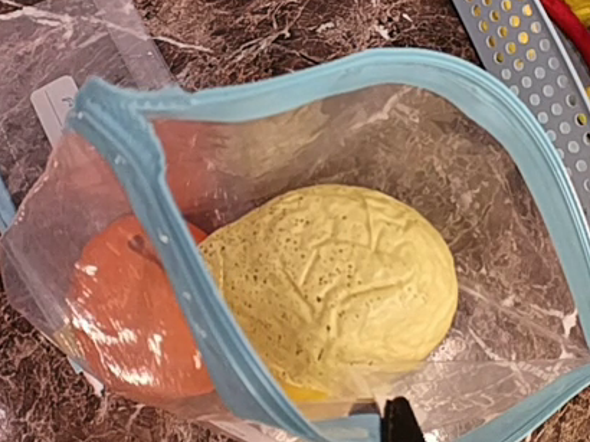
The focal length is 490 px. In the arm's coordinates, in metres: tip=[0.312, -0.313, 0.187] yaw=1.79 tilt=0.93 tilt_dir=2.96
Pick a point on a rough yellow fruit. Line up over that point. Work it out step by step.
Rough yellow fruit: at (336, 277)
Spot straight below the gripper: (313, 403)
Offset right in the image ≈ 0.004 m
Offset up in the image ≈ 0.035 m
Image right, in the arm's axes = (cos(yaw), sin(yaw)) = (cos(1.79), sin(1.79)) = (-0.217, 0.976)
Image up, in the arm's axes = (-sin(yaw), cos(yaw)) = (-0.976, -0.217)
Move = offset right · image right + offset up · image up = 0.004 · (-0.217, 0.976) + 0.035 · (-0.976, -0.217) = (-0.035, -0.004) m
New position = tip + move = (0.312, -0.313) + (-0.035, -0.004) = (0.277, -0.317) m
Length of the move = √((-0.035)² + (-0.004)²) = 0.035 m
Lined up before the move (within 0.02 m)? 0.035 ≥ 0.02, so no
